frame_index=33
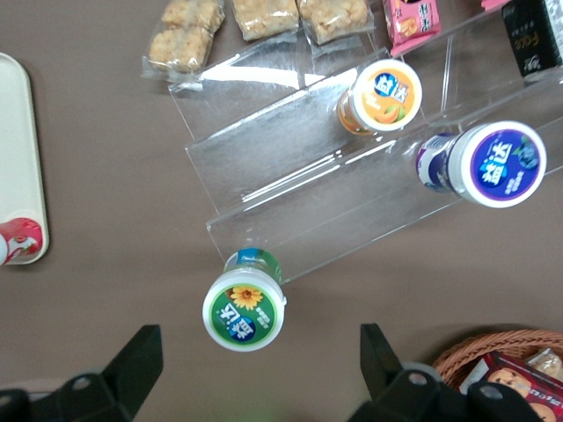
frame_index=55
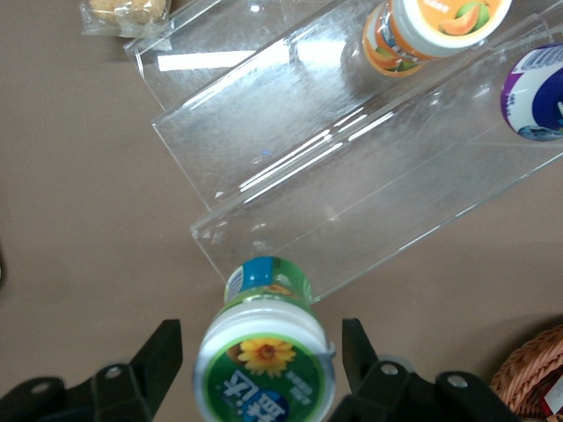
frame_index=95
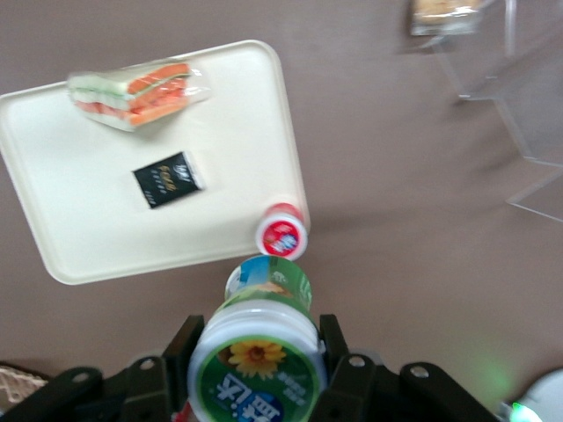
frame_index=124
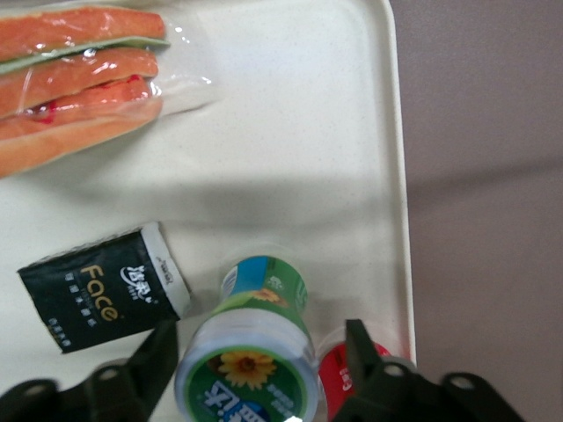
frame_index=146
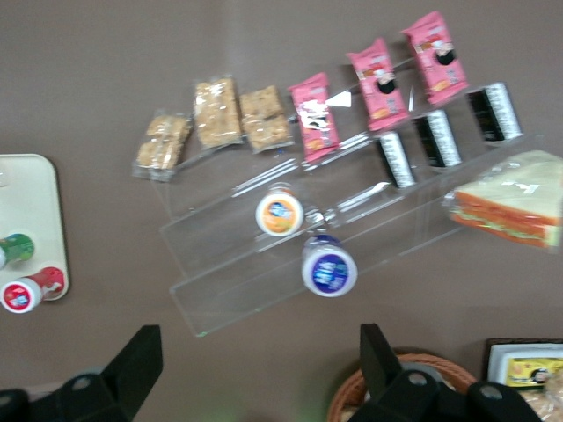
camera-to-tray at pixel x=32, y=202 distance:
599 millimeters
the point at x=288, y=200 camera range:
419 millimeters
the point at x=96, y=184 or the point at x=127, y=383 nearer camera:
The point at x=127, y=383
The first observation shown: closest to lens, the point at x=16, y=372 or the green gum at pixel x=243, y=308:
The green gum at pixel x=243, y=308
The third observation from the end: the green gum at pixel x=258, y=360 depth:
120 millimeters
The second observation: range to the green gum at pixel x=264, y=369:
122 millimeters
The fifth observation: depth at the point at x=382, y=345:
116 millimeters
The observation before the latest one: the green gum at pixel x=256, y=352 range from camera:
122 millimeters
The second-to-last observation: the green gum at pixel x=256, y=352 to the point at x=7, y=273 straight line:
181 millimeters
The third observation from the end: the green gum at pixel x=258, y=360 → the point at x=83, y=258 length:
463 millimeters
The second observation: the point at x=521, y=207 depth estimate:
353 millimeters
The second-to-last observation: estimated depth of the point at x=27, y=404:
88 millimeters
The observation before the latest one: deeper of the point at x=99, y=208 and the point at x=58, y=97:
The point at x=99, y=208
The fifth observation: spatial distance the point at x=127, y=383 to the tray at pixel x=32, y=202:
638 millimeters
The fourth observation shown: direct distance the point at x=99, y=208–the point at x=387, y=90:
173 millimeters
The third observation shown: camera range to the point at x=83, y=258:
486 millimeters
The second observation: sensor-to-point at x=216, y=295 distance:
364 millimeters
